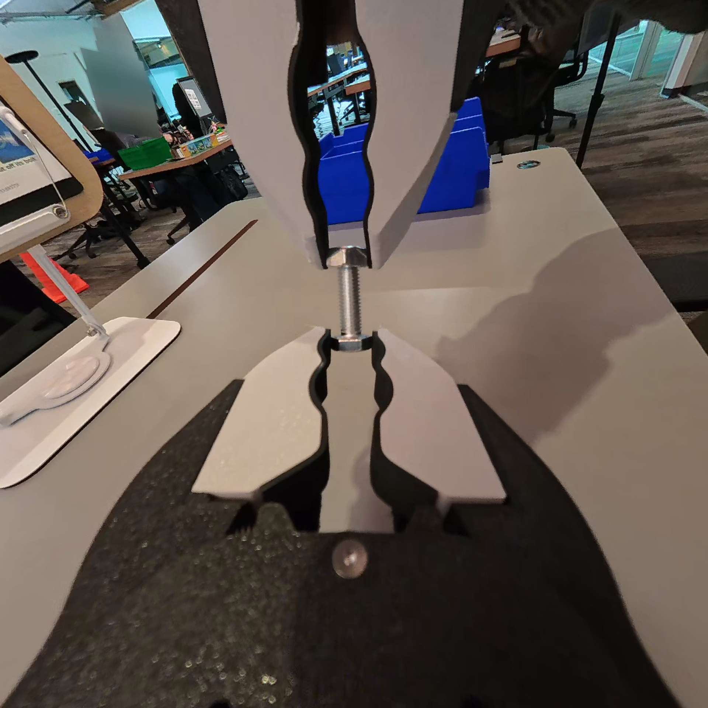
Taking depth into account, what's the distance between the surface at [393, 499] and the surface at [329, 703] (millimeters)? 42 mm
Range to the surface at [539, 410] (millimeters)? 206 mm
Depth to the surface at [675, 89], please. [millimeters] 2760 mm
